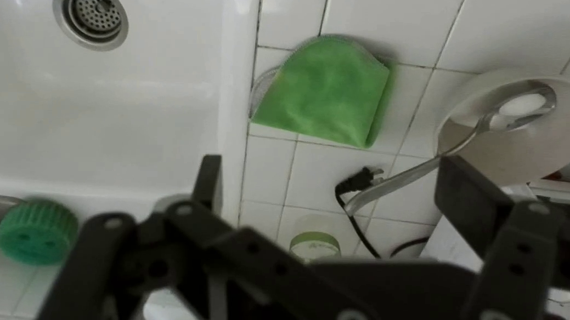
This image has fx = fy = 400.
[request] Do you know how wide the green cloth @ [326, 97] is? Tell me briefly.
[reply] That'd be about 108 mm.
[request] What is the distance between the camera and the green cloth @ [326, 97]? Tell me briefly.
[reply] The camera is 382 mm from the green cloth @ [326, 97].
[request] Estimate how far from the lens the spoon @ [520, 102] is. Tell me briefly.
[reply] Looks like 352 mm.
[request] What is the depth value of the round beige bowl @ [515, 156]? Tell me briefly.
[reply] Looks like 376 mm.
